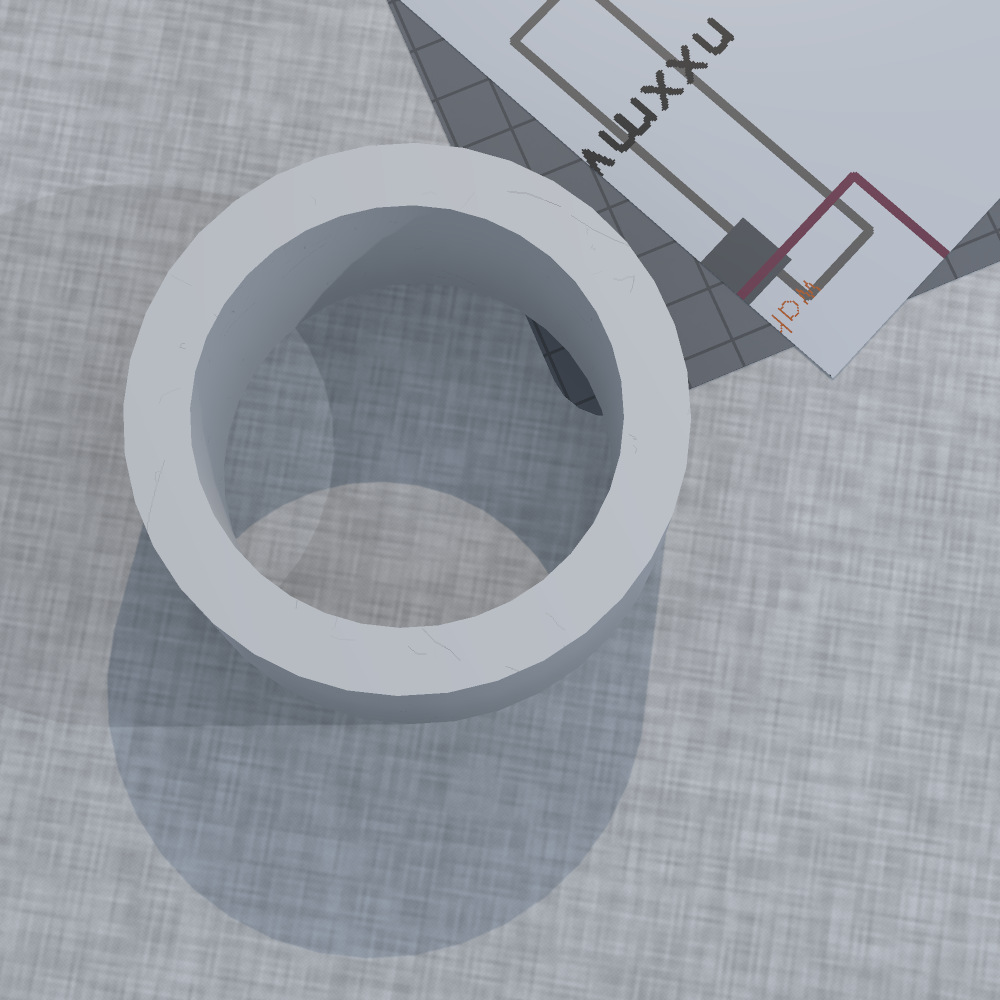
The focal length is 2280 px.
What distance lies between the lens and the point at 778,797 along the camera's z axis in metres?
0.434

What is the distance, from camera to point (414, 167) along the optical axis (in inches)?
16.08

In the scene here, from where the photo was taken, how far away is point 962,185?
45.7cm

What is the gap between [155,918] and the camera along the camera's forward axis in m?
0.430

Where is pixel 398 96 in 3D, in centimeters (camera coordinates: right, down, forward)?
(-2.1, -8.2, 46.2)

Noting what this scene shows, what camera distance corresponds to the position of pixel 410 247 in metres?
0.431

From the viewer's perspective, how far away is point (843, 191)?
1.500 feet

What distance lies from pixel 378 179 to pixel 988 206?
129 millimetres

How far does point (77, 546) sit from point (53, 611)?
0.044 feet

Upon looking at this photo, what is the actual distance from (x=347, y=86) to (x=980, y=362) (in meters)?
0.138

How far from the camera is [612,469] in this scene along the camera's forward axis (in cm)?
44.5

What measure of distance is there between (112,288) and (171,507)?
0.247 feet

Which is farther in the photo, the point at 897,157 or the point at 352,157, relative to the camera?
the point at 897,157

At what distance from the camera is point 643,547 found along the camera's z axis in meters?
0.395

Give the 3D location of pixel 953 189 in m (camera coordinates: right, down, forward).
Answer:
(0.091, -0.062, 0.457)

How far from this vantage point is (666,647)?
440mm

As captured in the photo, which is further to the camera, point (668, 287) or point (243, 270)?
point (668, 287)

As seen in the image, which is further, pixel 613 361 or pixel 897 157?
pixel 897 157

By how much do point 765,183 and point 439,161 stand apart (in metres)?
0.081

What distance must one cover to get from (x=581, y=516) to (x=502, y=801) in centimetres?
5.7

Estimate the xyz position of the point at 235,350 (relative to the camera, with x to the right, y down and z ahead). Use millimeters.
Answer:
(-50, -28, 428)
